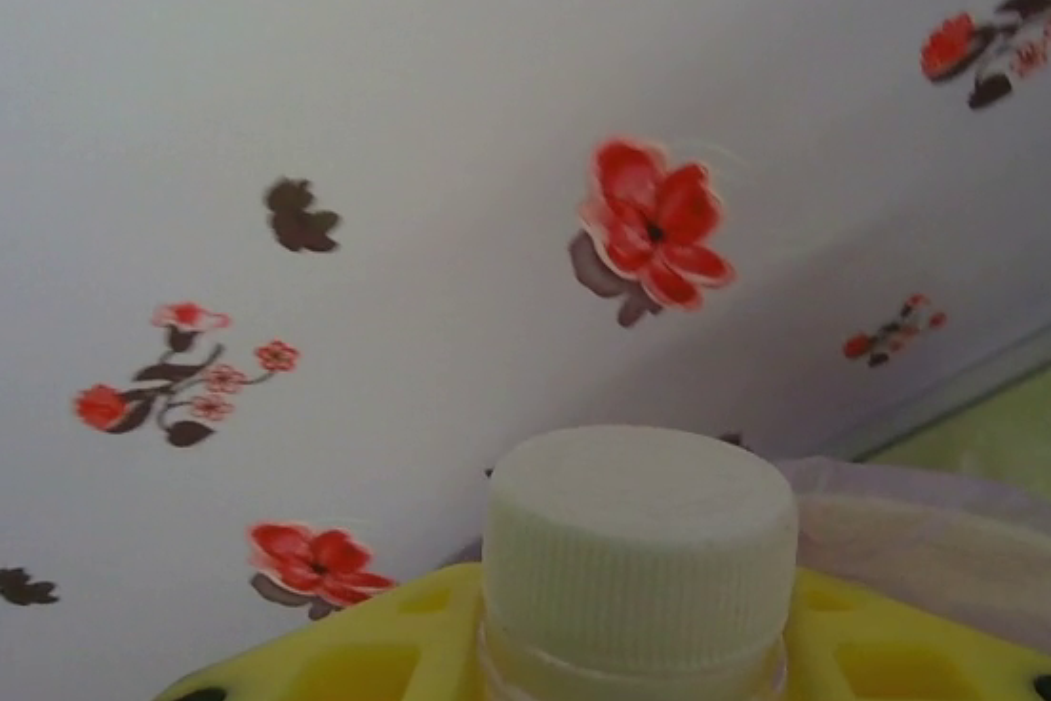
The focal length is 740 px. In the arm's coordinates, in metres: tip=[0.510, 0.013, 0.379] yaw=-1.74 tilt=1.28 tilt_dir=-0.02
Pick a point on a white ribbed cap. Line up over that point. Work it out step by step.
White ribbed cap: at (640, 541)
Going straight down, the gripper lands at: (628, 604)
Offset right in the picture ≈ 0.015 m
Offset up in the picture ≈ -0.010 m (as if seen from straight overhead; perspective puts the point's pixel above the landing spot)
Picture right, in the arm's axes = (cos(yaw), sin(yaw)) = (cos(-1.74), sin(-1.74)) = (-0.168, -0.986)
Picture up, in the arm's axes = (-sin(yaw), cos(yaw)) = (0.986, -0.168)
Move = offset right × picture right + offset up × picture up = 0.015 × (-0.168, -0.986) + (-0.010) × (0.986, -0.168) = (-0.012, -0.013) m
Target = tip + move = (0.510, 0.013) + (-0.012, -0.013) = (0.498, 0.000) m
Distance to move = √((-0.012)² + (-0.013)²) = 0.018 m
Lined up before moving (within 0.02 m)? 0.018 < 0.02, so yes
